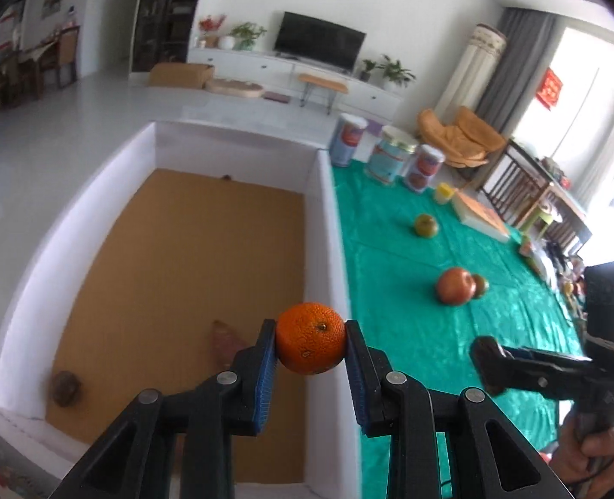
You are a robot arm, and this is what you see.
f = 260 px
**Question:** What depth would a depth sensor at the camera report for the surface at (425, 155), in mm?
**Answer:** 566 millimetres.

**Question:** Is the camera closer to the surface at (338, 196) than to the surface at (296, 88)?
**Answer:** Yes.

**Question:** Depth difference? the surface at (326, 432) vs. the surface at (497, 360). (Unit: mm)
**Answer:** 53 millimetres.

**Question:** Give me the depth of the surface at (131, 299). (Unit: mm)
**Answer:** 256 millimetres.

**Question:** Compute the depth of the surface at (413, 394) in camera coordinates. (Unit: mm)
**Answer:** 65 millimetres.

